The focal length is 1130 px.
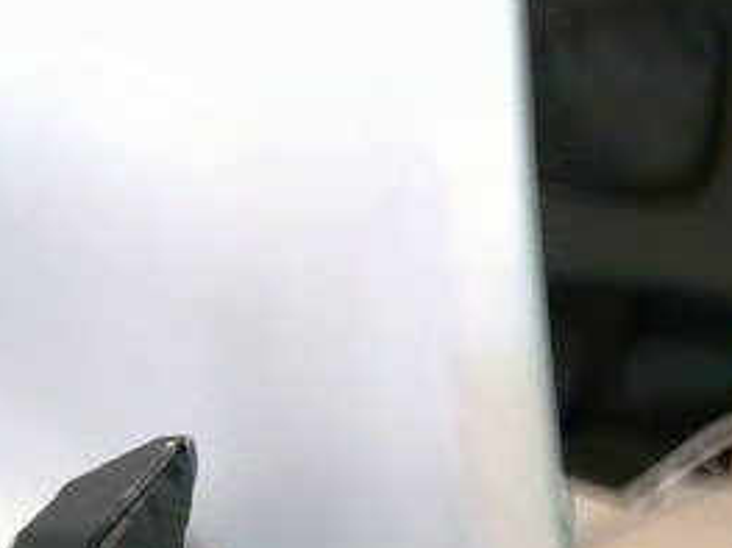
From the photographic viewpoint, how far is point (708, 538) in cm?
78.4

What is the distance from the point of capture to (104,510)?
0.304 feet

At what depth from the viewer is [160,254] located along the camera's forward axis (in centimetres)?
31.0

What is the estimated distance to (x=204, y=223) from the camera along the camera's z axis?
0.963ft

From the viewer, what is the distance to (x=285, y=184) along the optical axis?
10.49 inches

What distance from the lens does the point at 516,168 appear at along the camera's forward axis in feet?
0.61
